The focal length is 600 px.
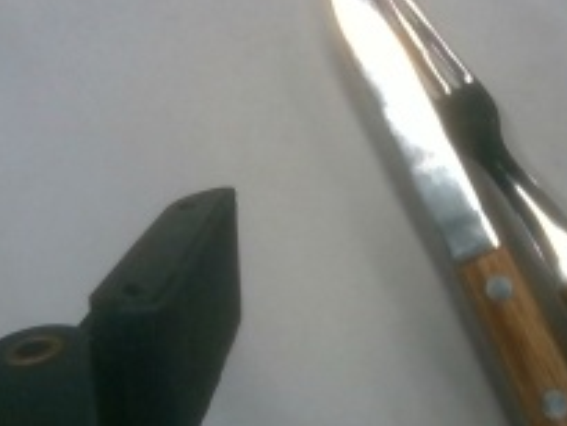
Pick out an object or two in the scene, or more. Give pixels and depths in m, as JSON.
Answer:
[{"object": "knife", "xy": [419, 147], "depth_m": 0.153}, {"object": "fork", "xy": [488, 139], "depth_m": 0.157}]

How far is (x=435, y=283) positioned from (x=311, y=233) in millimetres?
36

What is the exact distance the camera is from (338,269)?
6.37 inches

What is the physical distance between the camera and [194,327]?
0.079 meters

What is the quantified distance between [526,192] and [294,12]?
92mm

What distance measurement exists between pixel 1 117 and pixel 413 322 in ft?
0.476

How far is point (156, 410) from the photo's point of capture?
0.235 ft

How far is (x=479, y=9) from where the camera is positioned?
0.175 m

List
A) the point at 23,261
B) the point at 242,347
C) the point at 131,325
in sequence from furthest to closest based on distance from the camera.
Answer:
the point at 23,261 > the point at 242,347 > the point at 131,325

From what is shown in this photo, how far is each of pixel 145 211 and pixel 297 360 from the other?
0.204 feet

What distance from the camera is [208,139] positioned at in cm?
18.3

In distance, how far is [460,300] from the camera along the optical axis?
15.2 centimetres

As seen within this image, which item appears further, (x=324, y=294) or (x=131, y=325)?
(x=324, y=294)

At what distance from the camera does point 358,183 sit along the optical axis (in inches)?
6.60

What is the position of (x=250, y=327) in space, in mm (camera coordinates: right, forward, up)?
(-8, 163, -30)

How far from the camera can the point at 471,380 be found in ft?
0.478

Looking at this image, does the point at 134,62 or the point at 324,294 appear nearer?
the point at 324,294

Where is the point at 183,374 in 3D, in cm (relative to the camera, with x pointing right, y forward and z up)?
(-1.2, 7.5, -1.9)
